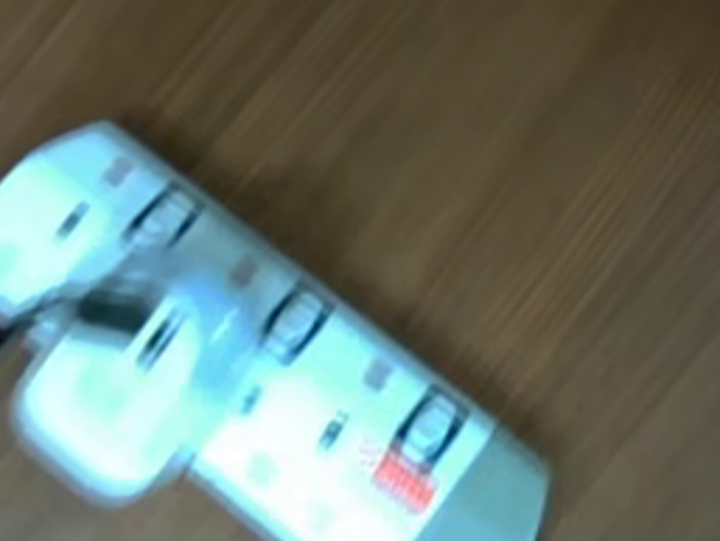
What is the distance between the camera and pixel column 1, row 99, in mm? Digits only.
345

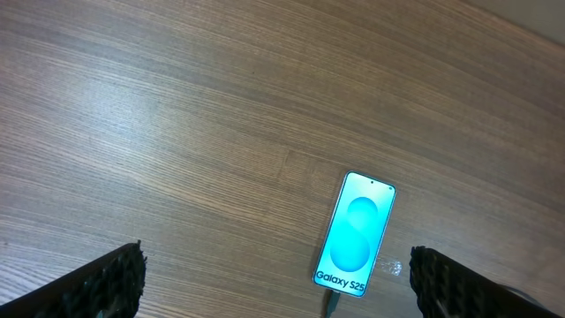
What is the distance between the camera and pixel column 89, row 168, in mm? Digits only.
326

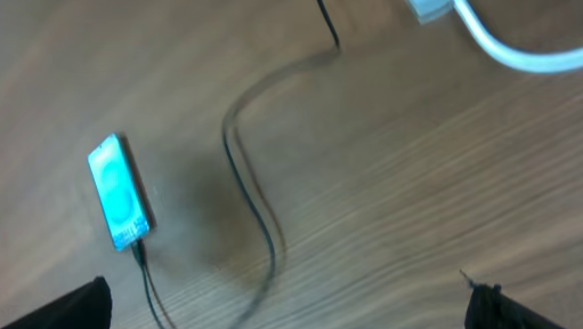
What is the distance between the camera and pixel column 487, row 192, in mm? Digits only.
301

